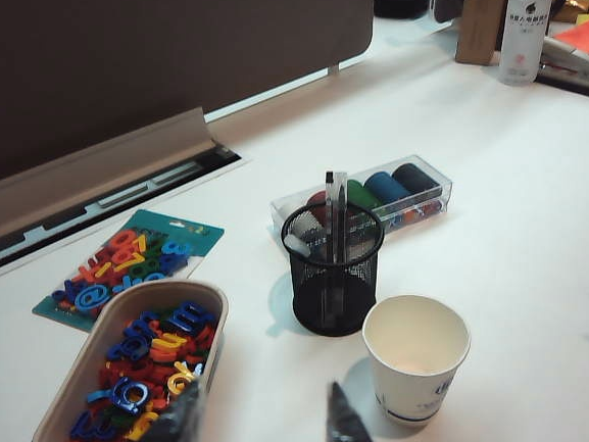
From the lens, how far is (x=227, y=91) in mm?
775

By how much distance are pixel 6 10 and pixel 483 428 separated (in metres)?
0.644

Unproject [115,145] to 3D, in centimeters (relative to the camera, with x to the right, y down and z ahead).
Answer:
(-25.2, -10.7, 66.3)

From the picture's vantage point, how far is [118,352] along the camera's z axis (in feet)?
1.325

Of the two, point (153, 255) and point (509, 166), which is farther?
point (509, 166)

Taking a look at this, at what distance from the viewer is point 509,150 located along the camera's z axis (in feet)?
2.160

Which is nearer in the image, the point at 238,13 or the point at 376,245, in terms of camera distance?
the point at 376,245

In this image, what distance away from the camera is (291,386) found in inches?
15.78

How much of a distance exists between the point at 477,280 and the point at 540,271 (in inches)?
2.65

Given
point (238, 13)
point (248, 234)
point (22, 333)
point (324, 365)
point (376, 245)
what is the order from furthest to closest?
point (238, 13), point (248, 234), point (22, 333), point (324, 365), point (376, 245)

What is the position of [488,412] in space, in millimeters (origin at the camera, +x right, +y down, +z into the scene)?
(154, 152, 367)

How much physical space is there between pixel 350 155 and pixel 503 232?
0.246m

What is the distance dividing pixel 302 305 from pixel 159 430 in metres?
0.364

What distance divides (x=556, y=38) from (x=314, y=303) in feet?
2.633

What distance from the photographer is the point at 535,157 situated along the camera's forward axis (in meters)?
0.639

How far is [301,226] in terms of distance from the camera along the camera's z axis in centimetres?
43.3

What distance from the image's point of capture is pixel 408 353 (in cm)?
39.2

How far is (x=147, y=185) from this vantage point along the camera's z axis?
663 millimetres

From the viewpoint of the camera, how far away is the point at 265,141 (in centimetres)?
73.4

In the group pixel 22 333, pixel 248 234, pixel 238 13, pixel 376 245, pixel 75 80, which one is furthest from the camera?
pixel 238 13

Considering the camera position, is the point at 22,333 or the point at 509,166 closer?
the point at 22,333

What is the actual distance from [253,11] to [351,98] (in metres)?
0.223

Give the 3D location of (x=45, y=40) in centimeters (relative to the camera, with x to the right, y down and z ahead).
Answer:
(-30.3, -22.1, 57.4)
